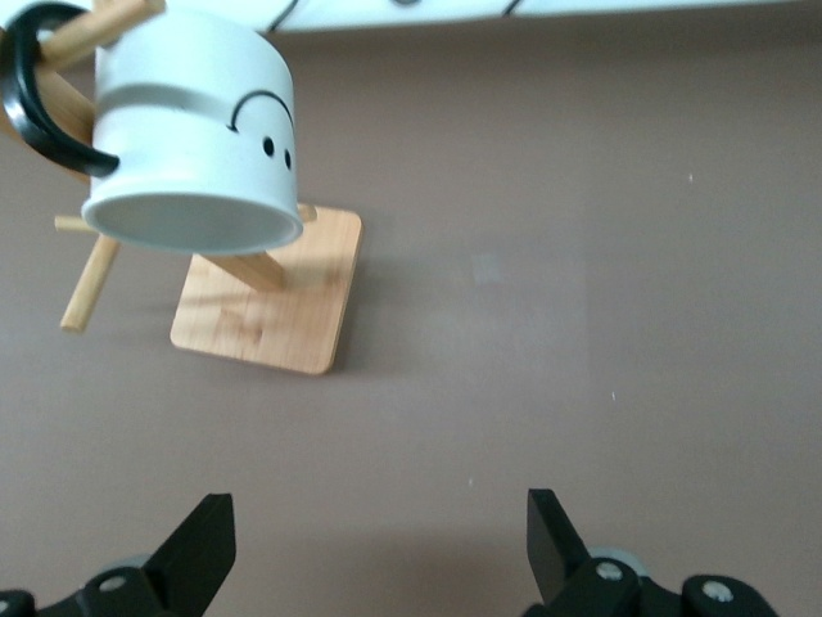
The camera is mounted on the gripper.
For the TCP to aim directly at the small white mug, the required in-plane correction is 7.9cm left and 11.9cm up.
